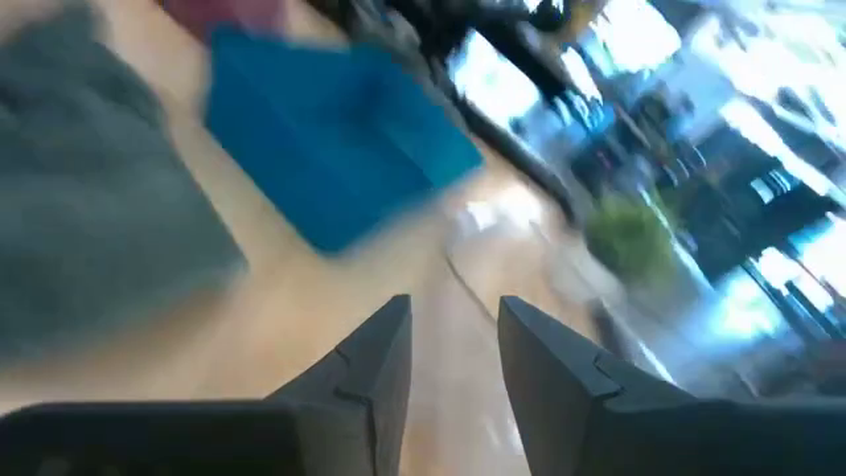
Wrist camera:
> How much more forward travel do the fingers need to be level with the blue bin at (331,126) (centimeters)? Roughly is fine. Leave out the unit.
38
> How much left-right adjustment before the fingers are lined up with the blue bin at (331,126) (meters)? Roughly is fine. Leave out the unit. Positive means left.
+0.11
